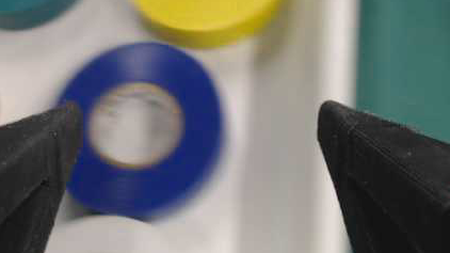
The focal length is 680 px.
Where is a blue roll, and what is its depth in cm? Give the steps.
Position in the image: (143, 127)
Endpoints: (133, 44), (151, 216)
Apparent size = sqrt((151 - 133)^2 + (216 - 44)^2) = 173 px
Actual size: about 7.2 cm
Depth = focal length * actual size / apparent size = 680 * 7.2 / 173 = 28.3 cm
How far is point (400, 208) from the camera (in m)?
0.10
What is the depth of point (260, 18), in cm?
29.2
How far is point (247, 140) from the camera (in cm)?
28.4
